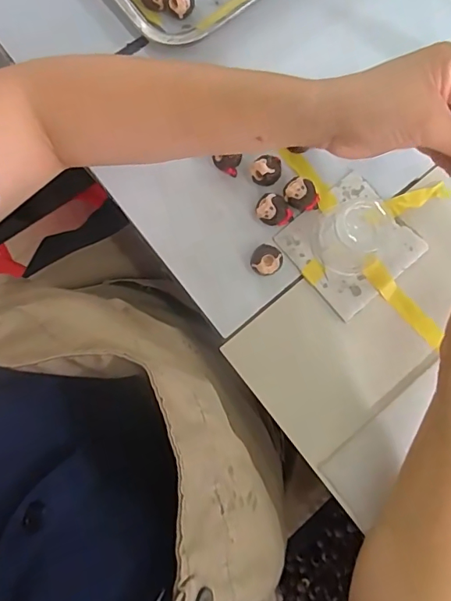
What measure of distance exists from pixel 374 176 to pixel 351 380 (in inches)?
6.58

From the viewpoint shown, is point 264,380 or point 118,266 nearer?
point 264,380

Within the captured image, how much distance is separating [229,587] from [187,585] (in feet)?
0.141

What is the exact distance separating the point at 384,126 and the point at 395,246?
146 millimetres

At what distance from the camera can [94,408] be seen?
276 millimetres

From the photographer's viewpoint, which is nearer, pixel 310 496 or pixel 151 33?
pixel 151 33

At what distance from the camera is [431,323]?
36.0 cm

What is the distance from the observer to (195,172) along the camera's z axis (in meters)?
0.392

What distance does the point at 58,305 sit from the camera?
303 mm

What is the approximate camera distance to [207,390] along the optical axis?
30.9 centimetres

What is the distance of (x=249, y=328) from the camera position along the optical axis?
38.4 cm

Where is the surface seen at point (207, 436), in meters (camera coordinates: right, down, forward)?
(-0.008, 0.072, 0.275)

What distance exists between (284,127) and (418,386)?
224mm

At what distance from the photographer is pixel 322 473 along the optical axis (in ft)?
1.215

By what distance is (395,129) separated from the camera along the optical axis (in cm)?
24.3

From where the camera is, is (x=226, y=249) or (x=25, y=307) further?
(x=226, y=249)

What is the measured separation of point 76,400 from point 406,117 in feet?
0.767

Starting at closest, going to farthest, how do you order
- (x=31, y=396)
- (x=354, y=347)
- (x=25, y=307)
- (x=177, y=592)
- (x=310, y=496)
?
(x=177, y=592), (x=31, y=396), (x=25, y=307), (x=354, y=347), (x=310, y=496)

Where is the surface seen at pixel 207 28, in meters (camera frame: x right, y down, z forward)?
(-0.016, -0.234, 0.379)

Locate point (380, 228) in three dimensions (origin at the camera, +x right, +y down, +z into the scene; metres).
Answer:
(0.128, -0.060, 0.371)

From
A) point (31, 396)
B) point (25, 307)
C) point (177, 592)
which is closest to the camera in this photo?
point (177, 592)

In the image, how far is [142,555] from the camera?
24.8 cm
